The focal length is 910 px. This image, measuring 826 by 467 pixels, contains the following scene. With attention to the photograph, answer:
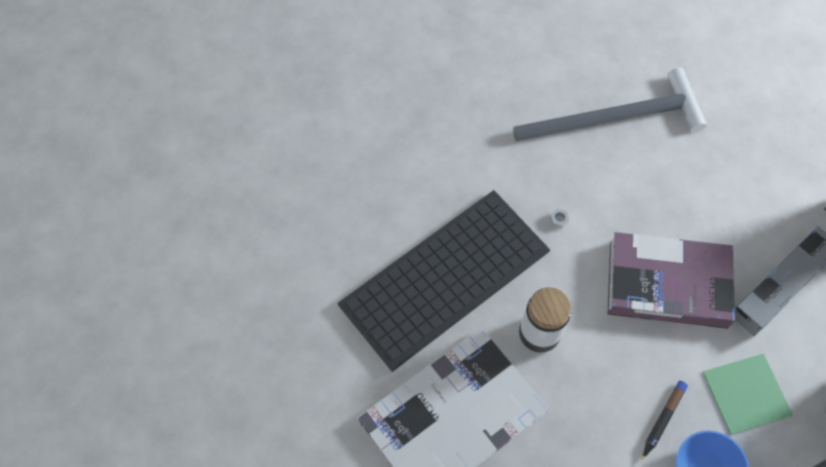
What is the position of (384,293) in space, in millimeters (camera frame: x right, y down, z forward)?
(-42, 87, 1322)

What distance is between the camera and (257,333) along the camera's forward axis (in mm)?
1313

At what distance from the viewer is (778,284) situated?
4.289ft

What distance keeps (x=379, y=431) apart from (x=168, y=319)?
353 millimetres

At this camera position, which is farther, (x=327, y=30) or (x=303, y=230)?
(x=327, y=30)

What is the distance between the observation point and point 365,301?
1.316 meters

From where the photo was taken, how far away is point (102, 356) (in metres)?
1.297

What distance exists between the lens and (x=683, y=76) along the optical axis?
58.05 inches

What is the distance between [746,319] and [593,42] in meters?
0.535

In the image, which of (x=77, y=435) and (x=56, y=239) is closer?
(x=77, y=435)

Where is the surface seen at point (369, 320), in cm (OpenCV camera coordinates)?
(-6.2, 12.5, 130.4)

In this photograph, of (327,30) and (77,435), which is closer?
(77,435)

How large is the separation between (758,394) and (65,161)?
1.101 m

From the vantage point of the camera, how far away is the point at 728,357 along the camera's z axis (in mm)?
1300

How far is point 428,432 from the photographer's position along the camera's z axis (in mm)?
1235

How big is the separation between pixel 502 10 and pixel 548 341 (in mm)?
620

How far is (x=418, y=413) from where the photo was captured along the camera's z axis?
124.7cm
